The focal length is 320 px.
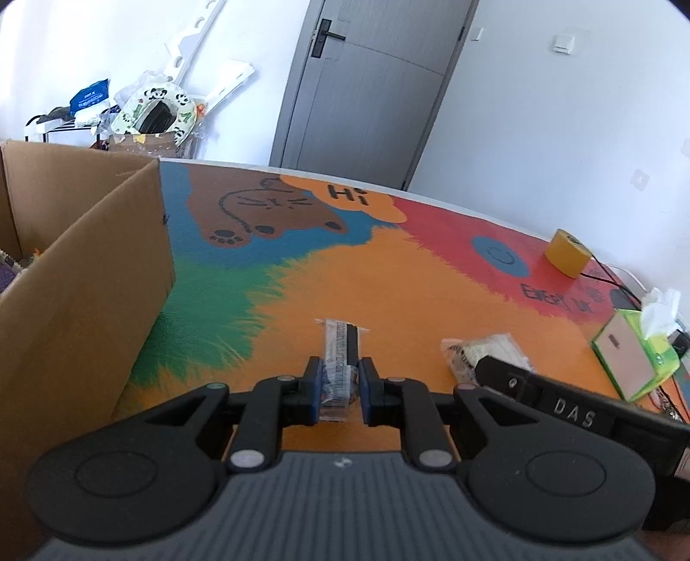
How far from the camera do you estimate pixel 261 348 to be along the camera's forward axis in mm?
187

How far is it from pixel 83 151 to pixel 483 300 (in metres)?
0.339

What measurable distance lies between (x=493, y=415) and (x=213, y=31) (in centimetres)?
182.4

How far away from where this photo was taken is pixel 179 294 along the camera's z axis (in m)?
0.198

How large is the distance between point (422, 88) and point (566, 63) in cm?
94.0

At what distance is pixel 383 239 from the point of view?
0.329 m

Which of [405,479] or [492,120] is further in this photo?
[492,120]

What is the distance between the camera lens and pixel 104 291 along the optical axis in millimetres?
96

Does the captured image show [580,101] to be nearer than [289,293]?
No

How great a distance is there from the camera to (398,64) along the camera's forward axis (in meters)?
1.413

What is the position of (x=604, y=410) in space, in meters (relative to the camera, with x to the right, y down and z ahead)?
(0.095, 0.044, 0.081)

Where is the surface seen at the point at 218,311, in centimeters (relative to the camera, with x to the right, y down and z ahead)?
(-8.0, 1.5, 19.8)

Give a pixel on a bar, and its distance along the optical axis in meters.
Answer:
[340, 354], 0.149 meters

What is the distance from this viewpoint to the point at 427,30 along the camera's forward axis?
128.1 centimetres

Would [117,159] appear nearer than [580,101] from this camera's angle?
Yes

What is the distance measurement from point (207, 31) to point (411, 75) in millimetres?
1119

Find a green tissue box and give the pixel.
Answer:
(633, 360)

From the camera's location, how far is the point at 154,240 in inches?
5.19

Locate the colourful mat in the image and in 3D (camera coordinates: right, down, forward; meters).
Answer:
(388, 277), at (0.040, -0.010, 0.279)

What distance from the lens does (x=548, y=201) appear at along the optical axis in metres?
0.886
